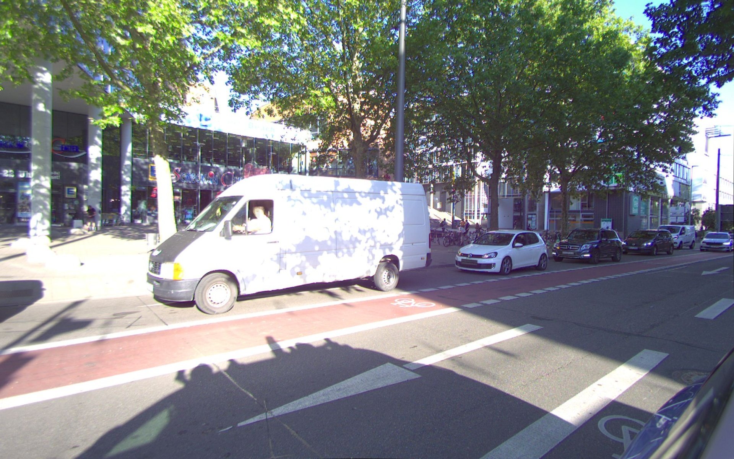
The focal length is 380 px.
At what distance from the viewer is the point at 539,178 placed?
3573 centimetres

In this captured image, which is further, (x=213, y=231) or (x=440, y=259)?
(x=440, y=259)

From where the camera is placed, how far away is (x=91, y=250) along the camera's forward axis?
16.2 meters

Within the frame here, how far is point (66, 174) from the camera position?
28556 millimetres

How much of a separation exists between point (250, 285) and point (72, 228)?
2307cm

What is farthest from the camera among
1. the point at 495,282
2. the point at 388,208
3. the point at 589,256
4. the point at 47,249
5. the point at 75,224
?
the point at 75,224

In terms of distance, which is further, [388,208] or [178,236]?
[388,208]

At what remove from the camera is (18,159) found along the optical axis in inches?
1085

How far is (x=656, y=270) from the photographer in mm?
13674

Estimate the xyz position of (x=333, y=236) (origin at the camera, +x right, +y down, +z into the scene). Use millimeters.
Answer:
(-597, 231, 7960)

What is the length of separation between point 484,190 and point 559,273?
61.9 metres

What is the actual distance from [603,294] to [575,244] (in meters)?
9.60

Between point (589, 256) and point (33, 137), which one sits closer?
point (589, 256)

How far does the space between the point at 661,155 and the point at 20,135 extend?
160 ft

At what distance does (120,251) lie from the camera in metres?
15.6

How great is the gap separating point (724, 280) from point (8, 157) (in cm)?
4371

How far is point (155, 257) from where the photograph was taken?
6567 mm

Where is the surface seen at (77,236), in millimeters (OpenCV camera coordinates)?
(-16730, 617, 22320)

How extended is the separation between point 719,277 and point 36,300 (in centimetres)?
1790

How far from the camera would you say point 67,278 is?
28.9 feet

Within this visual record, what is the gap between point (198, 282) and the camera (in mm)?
6257

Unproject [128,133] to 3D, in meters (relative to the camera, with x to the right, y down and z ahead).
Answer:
(-21.05, -7.93, 34.18)

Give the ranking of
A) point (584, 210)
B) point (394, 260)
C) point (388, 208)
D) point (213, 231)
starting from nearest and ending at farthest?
point (213, 231) → point (388, 208) → point (394, 260) → point (584, 210)
